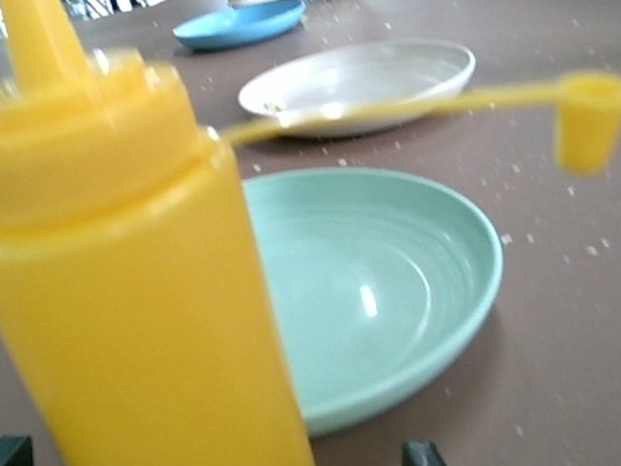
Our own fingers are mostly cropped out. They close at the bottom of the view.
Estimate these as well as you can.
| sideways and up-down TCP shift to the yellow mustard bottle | 1.1 centimetres to the left, 6.7 centimetres up. |
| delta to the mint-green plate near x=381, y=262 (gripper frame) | 6.8 centimetres to the right, 2.6 centimetres up, 14.2 centimetres forward. |
